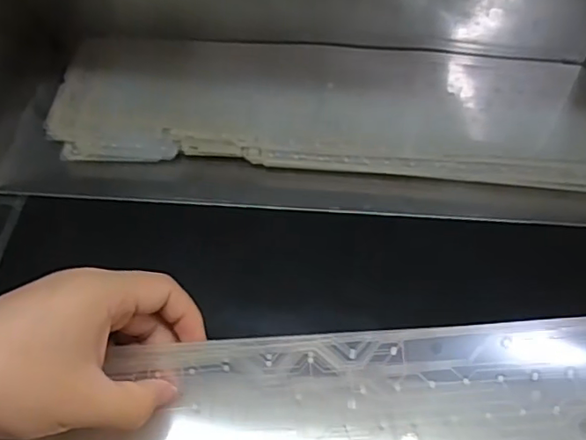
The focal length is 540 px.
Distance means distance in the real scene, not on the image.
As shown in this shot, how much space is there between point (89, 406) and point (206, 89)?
279 millimetres

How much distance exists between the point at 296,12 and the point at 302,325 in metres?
0.267

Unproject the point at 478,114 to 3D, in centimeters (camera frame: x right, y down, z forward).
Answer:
(14.8, -8.3, 43.9)

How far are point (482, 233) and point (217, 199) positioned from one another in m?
0.200

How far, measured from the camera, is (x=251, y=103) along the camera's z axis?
0.442m

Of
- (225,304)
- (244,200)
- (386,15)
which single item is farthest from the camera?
(386,15)

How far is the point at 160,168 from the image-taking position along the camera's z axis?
0.425 meters

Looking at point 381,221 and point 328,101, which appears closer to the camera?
point 381,221

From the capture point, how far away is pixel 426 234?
0.392 meters

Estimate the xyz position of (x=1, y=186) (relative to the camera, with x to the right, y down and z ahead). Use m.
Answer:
(-0.218, -0.024, 0.422)

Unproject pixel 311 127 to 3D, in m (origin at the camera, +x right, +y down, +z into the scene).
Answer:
(0.014, -0.069, 0.426)

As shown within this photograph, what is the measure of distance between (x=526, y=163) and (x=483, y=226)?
0.059 metres

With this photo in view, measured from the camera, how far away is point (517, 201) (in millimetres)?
408

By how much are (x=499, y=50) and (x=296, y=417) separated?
369 millimetres

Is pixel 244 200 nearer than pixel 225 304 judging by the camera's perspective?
No

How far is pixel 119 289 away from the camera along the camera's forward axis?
0.880 feet

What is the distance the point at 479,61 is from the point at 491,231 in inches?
6.85

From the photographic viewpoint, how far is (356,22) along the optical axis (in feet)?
1.540

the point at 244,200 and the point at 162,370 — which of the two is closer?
the point at 162,370

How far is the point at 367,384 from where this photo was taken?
0.936 ft

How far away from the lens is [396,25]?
471 millimetres

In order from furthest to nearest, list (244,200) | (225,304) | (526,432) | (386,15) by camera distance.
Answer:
(386,15) > (244,200) > (225,304) > (526,432)

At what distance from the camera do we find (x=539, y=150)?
0.412m
